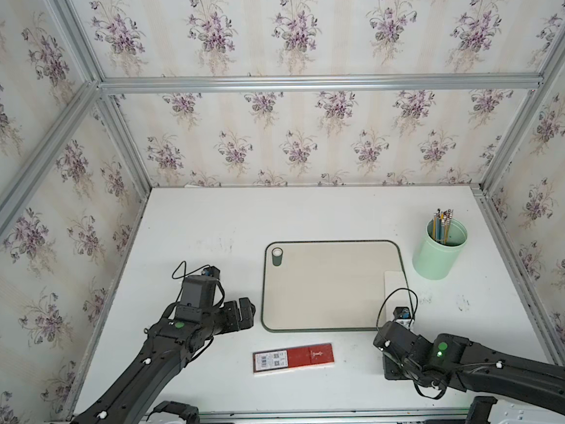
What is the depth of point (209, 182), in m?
1.253
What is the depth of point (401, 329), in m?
0.657
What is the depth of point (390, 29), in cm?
89.7
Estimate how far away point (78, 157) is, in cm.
90.9
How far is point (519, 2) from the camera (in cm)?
85.0
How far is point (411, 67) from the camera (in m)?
0.980
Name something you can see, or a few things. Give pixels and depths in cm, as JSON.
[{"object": "coloured pencils bundle", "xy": [441, 219], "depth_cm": 90.7}, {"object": "red flat box", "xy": [302, 358], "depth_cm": 84.8}]
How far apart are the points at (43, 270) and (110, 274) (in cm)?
25.7
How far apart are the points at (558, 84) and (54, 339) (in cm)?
140.2
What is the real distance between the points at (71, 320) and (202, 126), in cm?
63.5
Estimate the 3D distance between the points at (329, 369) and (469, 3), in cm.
92.8
